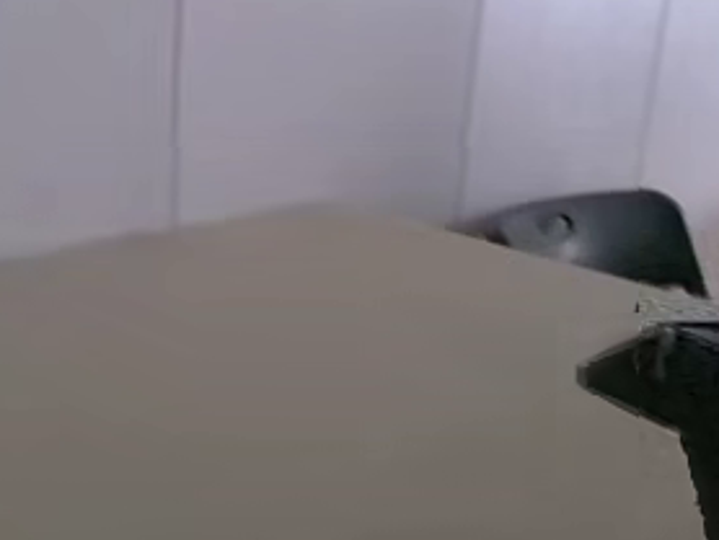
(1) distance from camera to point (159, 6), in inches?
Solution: 31.8 in
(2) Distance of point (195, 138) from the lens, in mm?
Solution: 861 mm
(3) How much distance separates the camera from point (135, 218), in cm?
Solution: 84.3 cm
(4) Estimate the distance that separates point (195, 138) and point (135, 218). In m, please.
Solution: 0.085 m
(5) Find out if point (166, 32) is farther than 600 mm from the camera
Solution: yes
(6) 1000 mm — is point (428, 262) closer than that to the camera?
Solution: yes
